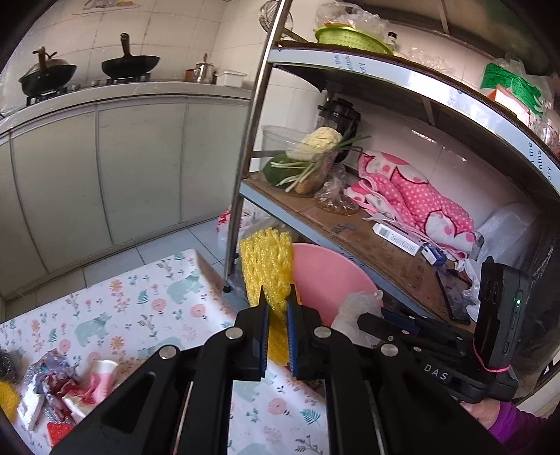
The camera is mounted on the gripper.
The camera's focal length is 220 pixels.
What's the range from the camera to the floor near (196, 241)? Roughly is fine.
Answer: 110 cm.
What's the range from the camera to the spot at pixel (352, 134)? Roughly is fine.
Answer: 56 cm.
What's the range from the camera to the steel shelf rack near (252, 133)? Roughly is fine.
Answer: 53 cm.
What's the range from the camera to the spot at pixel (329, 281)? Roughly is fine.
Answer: 43 cm.
